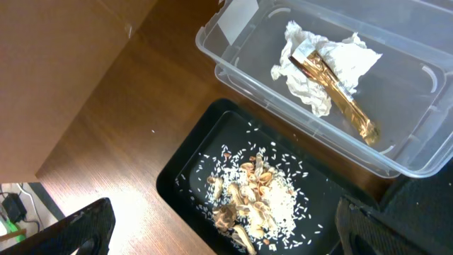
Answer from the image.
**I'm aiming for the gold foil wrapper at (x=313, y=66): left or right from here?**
Right.

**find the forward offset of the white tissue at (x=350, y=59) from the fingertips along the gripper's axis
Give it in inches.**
10.2 in.

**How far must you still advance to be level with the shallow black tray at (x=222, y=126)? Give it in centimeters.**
28.8 cm.

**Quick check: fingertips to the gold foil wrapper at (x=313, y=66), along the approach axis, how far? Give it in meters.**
0.259 m.

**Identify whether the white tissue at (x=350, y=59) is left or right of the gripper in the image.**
Right.

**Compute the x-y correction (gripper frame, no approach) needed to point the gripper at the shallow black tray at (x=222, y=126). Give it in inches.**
0.3 in left, then 3.9 in down.

